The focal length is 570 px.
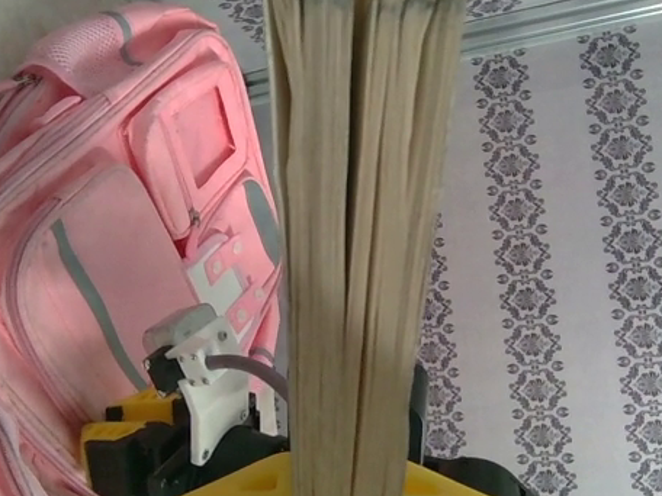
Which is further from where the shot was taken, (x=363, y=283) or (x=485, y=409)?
(x=485, y=409)

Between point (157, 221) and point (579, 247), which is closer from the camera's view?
point (157, 221)

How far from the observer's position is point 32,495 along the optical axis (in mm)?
292

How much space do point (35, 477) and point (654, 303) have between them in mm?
685

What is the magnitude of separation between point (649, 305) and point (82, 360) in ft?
2.12

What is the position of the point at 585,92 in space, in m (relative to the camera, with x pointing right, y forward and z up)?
(0.327, 0.737, 0.200)

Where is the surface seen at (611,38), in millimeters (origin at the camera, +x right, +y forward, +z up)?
(356, 731, 266)

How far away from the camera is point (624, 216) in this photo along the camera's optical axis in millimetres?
712

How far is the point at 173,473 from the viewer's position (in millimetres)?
300

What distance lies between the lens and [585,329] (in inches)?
28.25

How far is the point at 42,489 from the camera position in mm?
302

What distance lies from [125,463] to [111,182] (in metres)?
0.18

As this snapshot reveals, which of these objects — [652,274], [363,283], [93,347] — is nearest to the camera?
[363,283]

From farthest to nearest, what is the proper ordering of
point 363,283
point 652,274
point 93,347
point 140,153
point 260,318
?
1. point 652,274
2. point 260,318
3. point 140,153
4. point 93,347
5. point 363,283

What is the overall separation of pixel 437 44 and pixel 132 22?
453 millimetres

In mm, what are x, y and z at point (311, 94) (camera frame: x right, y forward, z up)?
(-2, 52, 14)

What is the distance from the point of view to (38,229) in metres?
0.33

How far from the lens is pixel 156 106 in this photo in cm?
43.6

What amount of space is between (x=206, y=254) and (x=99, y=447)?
0.709ft

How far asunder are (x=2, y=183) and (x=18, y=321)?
3.05 inches

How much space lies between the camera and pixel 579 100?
2.423 feet

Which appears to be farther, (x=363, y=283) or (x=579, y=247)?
(x=579, y=247)

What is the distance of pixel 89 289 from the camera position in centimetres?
37.1
